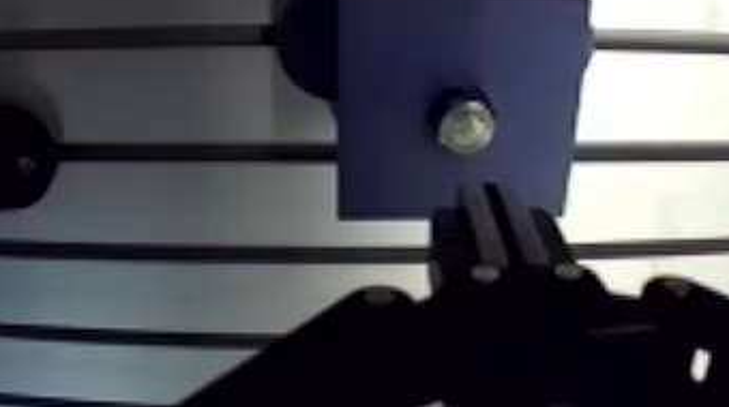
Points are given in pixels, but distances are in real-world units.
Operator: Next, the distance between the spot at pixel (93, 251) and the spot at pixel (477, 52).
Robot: approx. 208 mm
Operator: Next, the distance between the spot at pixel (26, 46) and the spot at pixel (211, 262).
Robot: approx. 123 mm
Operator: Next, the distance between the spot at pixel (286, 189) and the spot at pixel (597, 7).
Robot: approx. 145 mm
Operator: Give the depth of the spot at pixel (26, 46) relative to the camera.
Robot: approx. 307 mm
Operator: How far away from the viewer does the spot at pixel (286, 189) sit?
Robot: approx. 340 mm
